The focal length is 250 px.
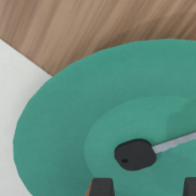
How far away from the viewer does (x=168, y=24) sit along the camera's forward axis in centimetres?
11.0

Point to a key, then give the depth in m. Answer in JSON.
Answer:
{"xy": [147, 151], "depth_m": 0.145}

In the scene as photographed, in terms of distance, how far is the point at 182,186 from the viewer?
166mm

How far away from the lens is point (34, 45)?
12.4 centimetres

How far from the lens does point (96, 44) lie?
4.69 inches

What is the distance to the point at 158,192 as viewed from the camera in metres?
0.172

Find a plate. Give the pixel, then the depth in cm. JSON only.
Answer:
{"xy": [155, 112], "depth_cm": 13.2}

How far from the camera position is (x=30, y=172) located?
0.150 m

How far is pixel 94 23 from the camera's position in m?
0.114
